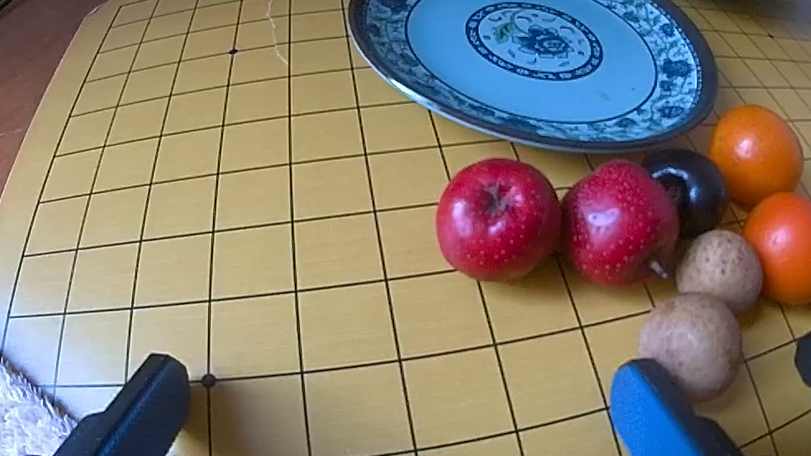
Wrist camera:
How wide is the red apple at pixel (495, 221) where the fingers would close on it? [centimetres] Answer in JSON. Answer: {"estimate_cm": 2.9}
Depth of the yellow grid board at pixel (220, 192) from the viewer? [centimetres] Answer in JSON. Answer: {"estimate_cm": 14.9}
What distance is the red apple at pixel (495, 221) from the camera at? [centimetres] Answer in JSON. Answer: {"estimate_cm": 11.2}
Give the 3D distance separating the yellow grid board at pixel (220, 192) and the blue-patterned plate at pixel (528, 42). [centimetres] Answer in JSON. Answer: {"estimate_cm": 12.9}
